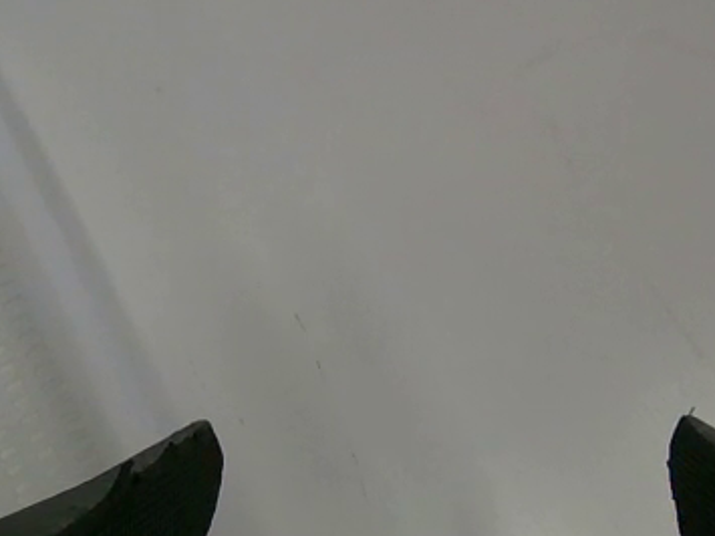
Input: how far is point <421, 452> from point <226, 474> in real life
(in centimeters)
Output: 9.3cm
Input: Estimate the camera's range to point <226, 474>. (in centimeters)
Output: 37.3cm
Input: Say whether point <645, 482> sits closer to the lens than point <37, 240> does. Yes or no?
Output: yes
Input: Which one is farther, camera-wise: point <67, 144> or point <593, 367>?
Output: point <67, 144>
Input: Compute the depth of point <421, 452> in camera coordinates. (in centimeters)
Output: 36.9cm
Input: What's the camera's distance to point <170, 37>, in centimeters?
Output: 45.5cm
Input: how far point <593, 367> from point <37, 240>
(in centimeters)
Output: 28.6cm
